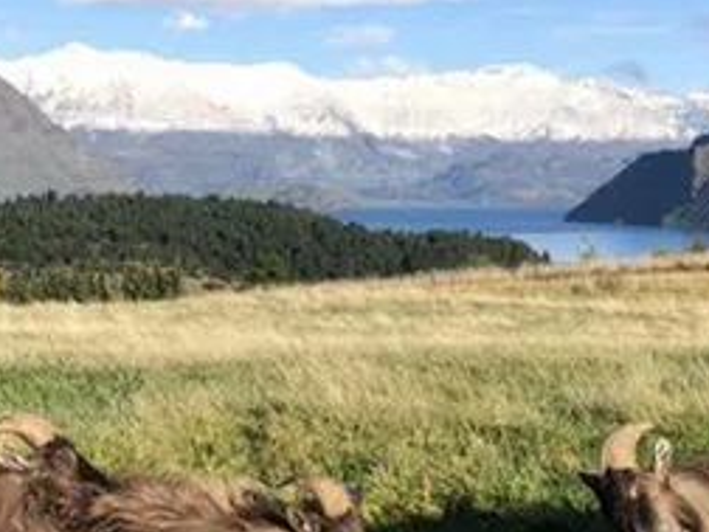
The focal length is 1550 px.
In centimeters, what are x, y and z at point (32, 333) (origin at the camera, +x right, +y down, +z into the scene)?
(-561, 119, 2754)

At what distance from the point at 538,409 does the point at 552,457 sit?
1967 mm

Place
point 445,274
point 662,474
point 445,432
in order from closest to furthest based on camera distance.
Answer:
point 662,474
point 445,432
point 445,274

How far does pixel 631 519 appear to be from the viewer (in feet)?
23.0

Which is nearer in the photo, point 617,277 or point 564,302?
point 564,302

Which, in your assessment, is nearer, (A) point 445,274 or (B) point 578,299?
(B) point 578,299

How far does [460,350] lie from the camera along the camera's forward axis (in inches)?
773

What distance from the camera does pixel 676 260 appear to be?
52979 mm

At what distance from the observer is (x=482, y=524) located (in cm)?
924

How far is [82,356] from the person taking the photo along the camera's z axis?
2101cm

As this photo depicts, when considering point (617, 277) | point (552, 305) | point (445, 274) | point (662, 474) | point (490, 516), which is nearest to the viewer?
point (662, 474)

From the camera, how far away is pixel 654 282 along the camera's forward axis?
4628 cm

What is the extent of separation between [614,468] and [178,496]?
2.17 metres

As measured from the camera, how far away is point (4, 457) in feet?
26.4

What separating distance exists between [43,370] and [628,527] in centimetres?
1211

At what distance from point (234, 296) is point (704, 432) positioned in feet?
120

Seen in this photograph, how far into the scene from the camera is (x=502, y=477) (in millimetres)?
10102

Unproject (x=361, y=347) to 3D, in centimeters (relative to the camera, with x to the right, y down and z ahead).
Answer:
(10, 109, 2070)

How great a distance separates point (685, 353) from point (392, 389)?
20.3 ft

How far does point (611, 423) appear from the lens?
11467 mm

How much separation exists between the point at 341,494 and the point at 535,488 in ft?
8.31

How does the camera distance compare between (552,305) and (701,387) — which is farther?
(552,305)

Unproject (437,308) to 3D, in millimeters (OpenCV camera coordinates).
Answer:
(2104, 1069, 39094)
